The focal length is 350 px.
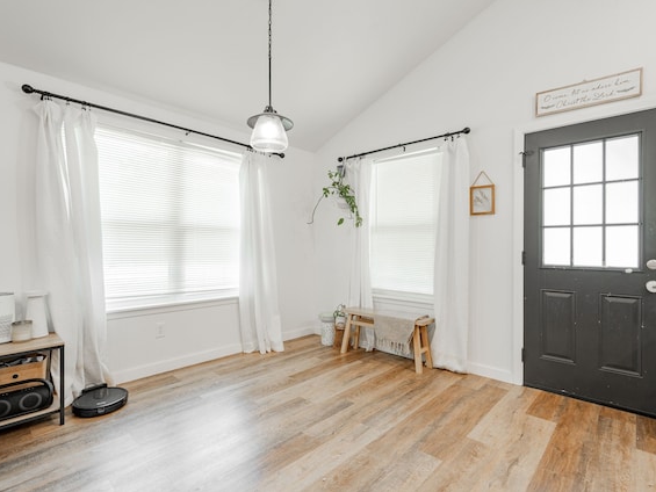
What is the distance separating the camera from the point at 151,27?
2.56 meters

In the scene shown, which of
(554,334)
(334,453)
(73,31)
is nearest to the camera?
(334,453)

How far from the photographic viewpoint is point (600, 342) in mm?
2666

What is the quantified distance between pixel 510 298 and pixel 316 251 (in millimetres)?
2427

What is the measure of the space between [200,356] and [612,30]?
440 cm

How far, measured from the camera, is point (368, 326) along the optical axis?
382 centimetres

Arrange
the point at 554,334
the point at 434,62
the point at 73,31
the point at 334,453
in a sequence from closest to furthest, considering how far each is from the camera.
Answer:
1. the point at 334,453
2. the point at 73,31
3. the point at 554,334
4. the point at 434,62

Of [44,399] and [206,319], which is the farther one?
[206,319]

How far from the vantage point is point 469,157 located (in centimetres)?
330

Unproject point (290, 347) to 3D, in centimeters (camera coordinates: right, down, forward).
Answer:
(-43, 118, 408)

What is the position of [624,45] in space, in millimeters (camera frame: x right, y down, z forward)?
(2137, -1447, 2584)

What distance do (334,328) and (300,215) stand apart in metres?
1.51

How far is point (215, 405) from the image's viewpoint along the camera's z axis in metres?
2.58

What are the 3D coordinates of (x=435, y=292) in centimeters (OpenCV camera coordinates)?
(104, 46, 344)

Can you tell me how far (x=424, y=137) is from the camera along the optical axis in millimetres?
3633

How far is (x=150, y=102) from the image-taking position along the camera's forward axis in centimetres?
316

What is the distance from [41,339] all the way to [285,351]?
221 centimetres

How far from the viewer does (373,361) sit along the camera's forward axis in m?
3.65

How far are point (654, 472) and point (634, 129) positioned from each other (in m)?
2.16

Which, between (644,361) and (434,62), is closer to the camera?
(644,361)

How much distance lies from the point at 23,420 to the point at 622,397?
4.02 m

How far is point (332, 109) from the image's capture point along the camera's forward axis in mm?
3991

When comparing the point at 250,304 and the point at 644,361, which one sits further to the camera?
the point at 250,304
